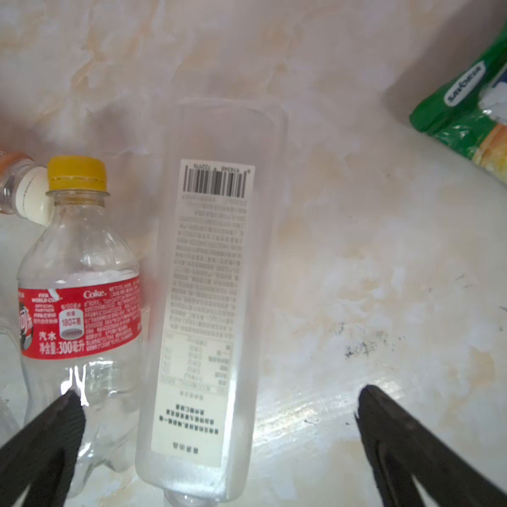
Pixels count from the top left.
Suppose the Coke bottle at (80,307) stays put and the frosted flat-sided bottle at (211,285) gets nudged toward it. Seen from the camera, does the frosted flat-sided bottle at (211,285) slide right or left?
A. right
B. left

B

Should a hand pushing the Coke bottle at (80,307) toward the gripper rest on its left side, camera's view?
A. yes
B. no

A

